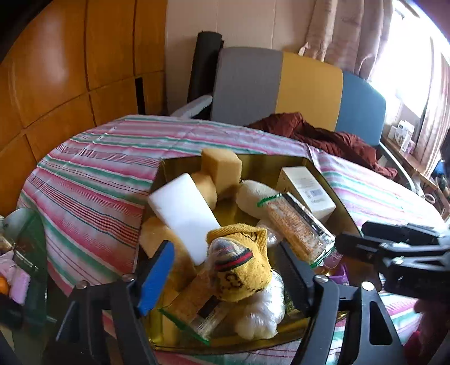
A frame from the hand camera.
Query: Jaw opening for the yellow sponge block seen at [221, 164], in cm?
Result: That'd be about 5.2 centimetres.
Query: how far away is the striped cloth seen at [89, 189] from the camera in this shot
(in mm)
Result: About 289 millimetres from the camera.
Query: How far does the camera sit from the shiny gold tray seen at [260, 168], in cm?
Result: Depth: 31.7 centimetres.
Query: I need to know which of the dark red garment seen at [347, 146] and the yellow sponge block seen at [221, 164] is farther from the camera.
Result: Farther: the dark red garment
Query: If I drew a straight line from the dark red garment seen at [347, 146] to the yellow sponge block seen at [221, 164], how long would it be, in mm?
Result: Looks like 556 millimetres.
